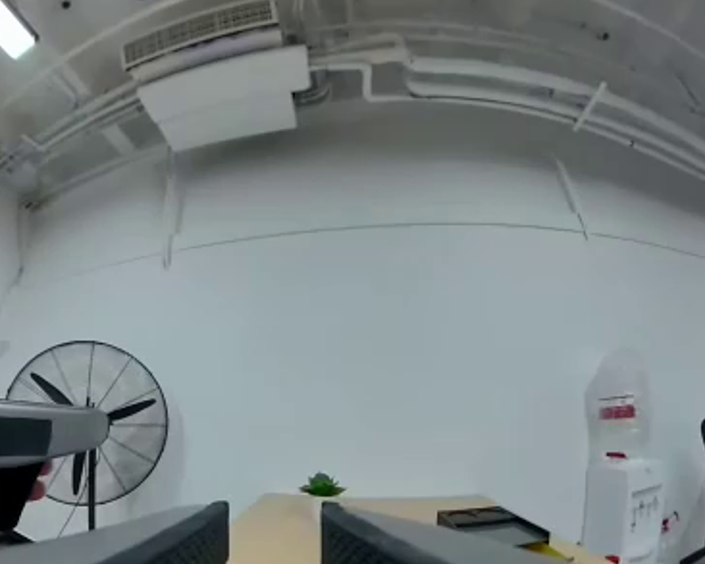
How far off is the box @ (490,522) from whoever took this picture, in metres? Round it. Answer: About 0.57 metres.
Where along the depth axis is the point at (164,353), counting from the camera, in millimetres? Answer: About 1299 millimetres.
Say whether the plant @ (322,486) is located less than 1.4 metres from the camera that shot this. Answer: Yes.
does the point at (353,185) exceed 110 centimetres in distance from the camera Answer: Yes.
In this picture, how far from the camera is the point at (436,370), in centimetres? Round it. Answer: About 130 centimetres.
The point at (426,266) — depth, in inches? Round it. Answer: About 61 inches.
